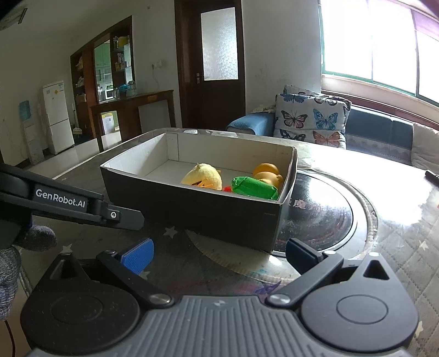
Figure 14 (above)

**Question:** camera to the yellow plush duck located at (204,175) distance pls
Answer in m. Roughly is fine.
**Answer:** 0.28 m

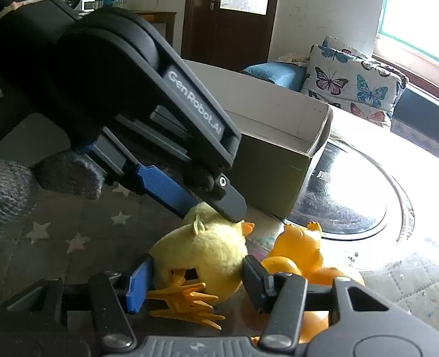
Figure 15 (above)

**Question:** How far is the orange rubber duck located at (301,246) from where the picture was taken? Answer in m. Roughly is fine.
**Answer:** 0.17 m

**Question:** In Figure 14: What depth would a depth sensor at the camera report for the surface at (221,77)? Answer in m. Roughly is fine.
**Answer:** 2.24 m

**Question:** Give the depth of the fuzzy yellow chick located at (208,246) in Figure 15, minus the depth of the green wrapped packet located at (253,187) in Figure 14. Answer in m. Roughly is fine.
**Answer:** -0.10 m

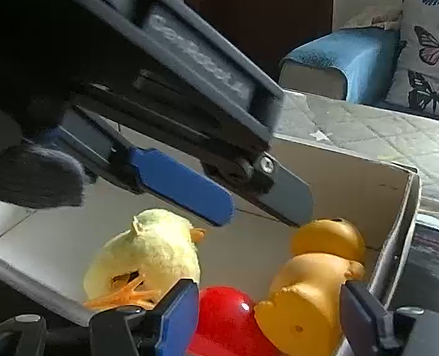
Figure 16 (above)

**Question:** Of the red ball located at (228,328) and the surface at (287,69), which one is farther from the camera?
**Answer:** The surface at (287,69)

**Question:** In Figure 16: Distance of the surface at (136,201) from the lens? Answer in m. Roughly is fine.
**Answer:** 0.37 m

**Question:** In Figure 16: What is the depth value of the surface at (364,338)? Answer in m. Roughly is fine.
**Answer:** 0.10 m

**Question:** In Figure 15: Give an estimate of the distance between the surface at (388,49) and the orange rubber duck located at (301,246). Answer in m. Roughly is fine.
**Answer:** 2.55 m

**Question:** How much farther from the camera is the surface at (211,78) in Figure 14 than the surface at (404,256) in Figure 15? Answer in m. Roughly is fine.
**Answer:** 2.07 m

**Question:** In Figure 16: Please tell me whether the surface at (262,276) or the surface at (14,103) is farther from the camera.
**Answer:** The surface at (262,276)

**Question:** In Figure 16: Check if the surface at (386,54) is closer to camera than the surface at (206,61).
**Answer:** No

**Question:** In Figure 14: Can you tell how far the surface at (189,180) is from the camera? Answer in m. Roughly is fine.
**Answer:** 0.29 m

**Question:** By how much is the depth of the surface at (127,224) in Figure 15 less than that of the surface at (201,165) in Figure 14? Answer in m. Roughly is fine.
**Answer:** 0.09 m

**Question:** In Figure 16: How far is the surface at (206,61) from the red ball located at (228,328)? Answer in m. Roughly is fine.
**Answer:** 0.15 m

